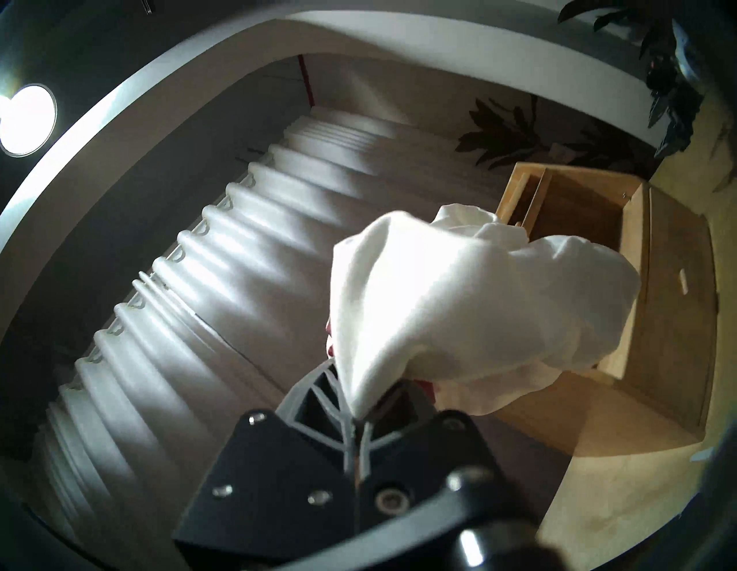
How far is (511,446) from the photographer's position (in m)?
0.972

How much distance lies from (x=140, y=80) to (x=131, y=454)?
68.91 inches

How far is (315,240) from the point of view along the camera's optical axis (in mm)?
1597

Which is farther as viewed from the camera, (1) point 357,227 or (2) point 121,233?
(2) point 121,233

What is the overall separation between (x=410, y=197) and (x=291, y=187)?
0.779 metres

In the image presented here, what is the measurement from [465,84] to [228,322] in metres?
1.921

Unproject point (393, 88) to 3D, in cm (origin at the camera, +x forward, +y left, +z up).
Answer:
(183.7, -20.8, 136.9)

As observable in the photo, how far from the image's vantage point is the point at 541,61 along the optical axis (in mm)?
787

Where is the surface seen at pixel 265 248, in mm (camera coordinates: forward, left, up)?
(1604, 572, 208)

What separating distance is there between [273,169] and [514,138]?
1.515m

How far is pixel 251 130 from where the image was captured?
8.338ft

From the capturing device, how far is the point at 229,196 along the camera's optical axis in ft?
6.149

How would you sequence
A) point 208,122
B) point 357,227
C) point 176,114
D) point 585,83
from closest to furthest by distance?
point 585,83 → point 176,114 → point 357,227 → point 208,122

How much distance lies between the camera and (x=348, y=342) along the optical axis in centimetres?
10.3

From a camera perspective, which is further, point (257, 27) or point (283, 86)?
point (283, 86)

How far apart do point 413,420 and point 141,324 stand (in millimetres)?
1871

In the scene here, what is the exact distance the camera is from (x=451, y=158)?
169.6 centimetres

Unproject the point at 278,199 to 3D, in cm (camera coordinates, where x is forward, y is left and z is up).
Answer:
(182.3, 56.2, 55.8)

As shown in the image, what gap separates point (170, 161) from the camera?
7.079 ft

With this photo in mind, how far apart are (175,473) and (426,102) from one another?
99.58 inches

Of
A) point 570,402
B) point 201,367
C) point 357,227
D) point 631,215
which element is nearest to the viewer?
point 570,402

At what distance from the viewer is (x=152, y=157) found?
2036 millimetres

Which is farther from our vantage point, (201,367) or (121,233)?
(121,233)
